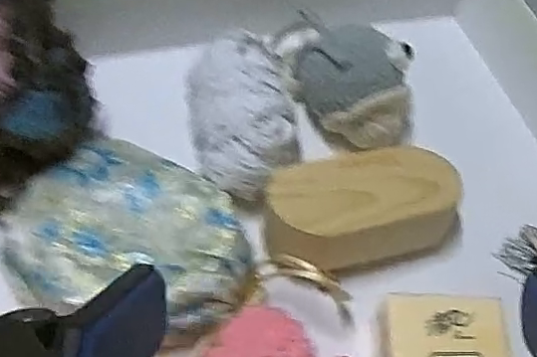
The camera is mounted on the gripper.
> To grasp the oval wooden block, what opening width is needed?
5.0 cm
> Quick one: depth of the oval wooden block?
31.3 cm
